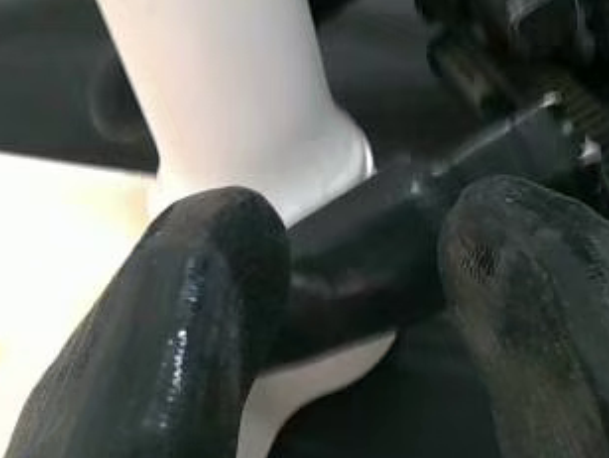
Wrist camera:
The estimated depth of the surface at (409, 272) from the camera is 13 cm.
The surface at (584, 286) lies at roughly 7 cm from the camera.
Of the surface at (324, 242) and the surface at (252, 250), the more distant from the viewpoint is the surface at (324, 242).
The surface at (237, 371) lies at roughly 7 cm from the camera.
